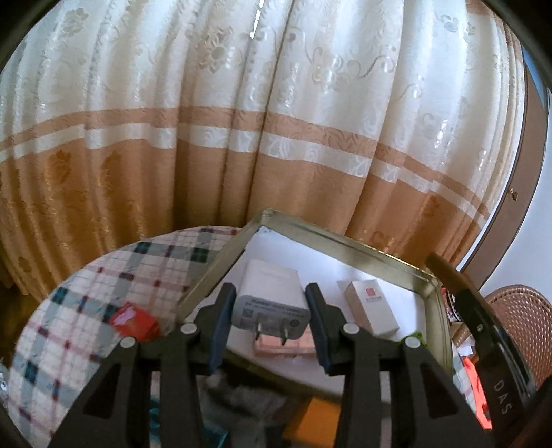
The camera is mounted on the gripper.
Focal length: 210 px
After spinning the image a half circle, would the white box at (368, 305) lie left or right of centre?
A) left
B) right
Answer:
A)
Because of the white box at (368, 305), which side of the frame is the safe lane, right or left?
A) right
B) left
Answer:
B)
